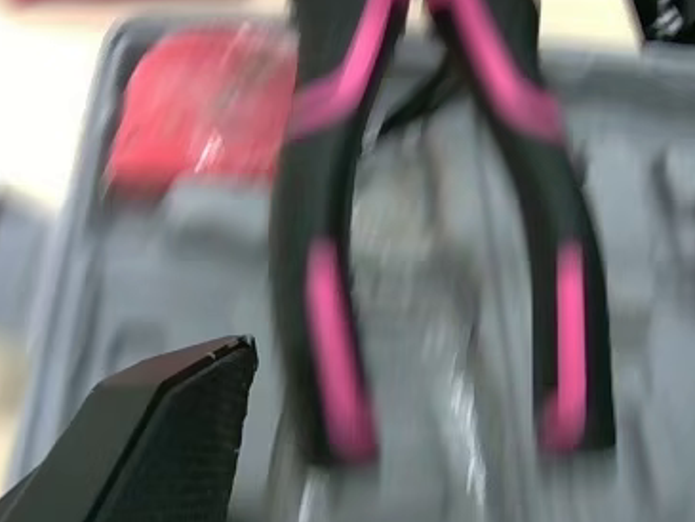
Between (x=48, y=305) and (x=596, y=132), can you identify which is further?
(x=596, y=132)

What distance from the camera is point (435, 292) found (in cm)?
21.1

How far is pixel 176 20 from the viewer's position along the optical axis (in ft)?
0.860

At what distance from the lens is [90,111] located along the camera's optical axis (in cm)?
24.1

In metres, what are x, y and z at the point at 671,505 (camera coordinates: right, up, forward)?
(0.080, -0.061, 0.174)

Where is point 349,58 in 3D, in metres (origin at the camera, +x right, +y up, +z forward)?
(0.001, 0.035, 0.132)

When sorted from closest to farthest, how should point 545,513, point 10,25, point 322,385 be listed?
1. point 322,385
2. point 545,513
3. point 10,25

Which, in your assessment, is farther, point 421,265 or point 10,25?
point 10,25

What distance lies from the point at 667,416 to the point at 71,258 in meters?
0.162

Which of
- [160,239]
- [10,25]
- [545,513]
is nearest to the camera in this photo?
[545,513]

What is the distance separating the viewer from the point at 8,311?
196 mm

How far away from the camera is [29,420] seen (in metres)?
0.182

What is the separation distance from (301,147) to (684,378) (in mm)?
130

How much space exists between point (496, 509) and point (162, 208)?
12.3cm

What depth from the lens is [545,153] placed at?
125 millimetres

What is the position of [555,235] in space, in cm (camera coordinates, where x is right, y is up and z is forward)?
(3.3, 0.4, 11.7)

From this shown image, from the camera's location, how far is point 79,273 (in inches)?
8.09

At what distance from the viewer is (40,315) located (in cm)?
19.7

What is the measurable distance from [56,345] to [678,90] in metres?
0.210

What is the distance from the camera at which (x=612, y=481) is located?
0.180m

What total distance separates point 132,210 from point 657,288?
0.152 meters

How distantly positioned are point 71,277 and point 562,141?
135 millimetres
